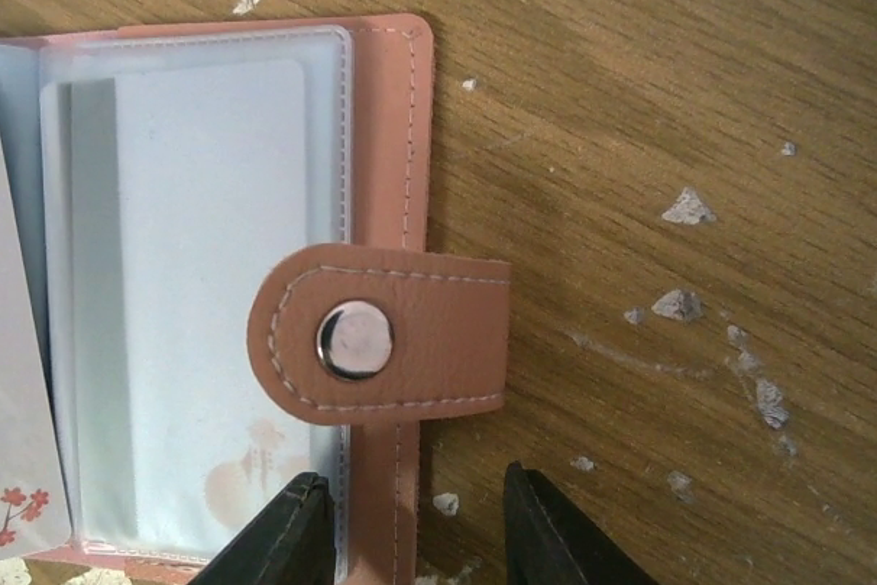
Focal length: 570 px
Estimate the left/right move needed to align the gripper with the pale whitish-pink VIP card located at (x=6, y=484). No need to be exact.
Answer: 3 inches left
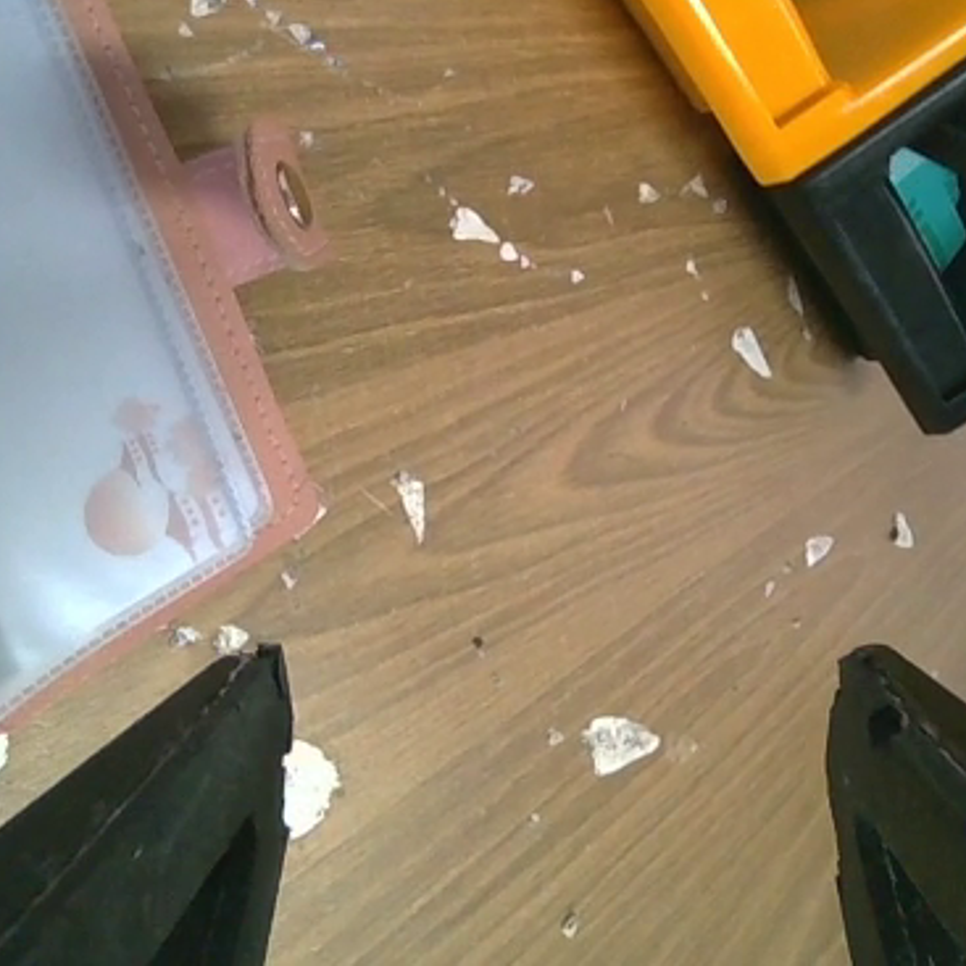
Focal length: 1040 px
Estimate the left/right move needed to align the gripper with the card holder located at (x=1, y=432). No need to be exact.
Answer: 3 inches left
